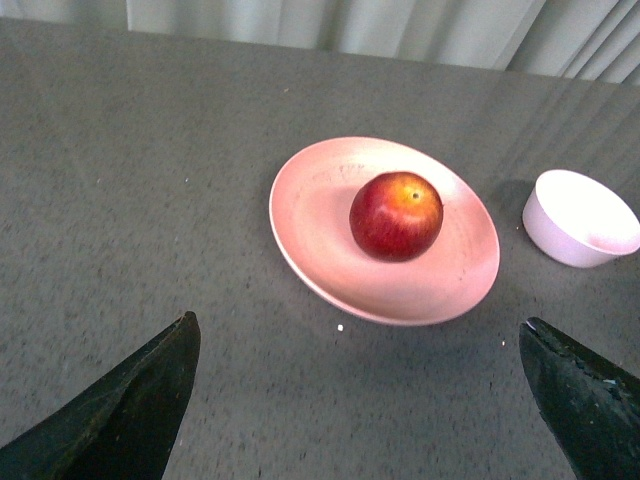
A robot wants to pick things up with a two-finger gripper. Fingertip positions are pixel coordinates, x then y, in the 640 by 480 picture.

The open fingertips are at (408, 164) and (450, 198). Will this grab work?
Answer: No

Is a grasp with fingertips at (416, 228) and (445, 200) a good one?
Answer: No

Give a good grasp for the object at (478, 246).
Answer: [[403, 297], [408, 348]]

